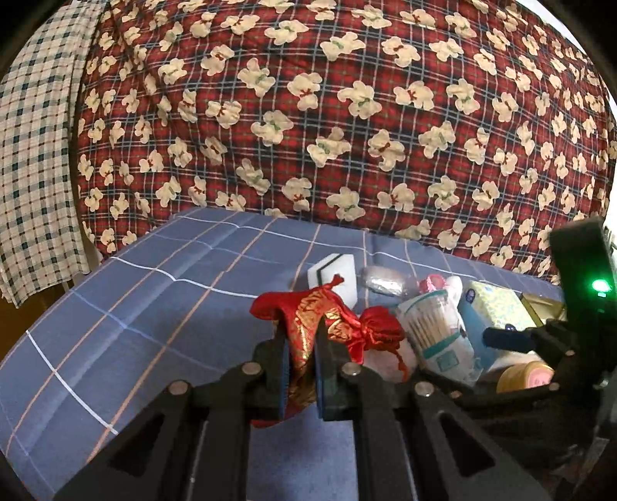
(1) depth from camera for the surface at (362,253)
Measure in inches.
Solution: About 14.9 inches from the camera.
(2) From this vantage point, how far off is the surface at (236,194) in inches?
Solution: Somewhere near 19.1 inches.
(3) Compare the depth of the surface at (417,261) and the surface at (145,404). Which is farther?
Solution: The surface at (417,261), I'd say.
(4) How far from the camera would you say the surface at (147,138) is in inches?
Solution: I'd estimate 17.4 inches.
(5) In this picture, how far from the camera is the surface at (202,379) in inches?
Solution: Depth: 6.2 inches.
(6) What's the camera's distance to the surface at (227,350) in inches?
Solution: 7.3 inches or so.
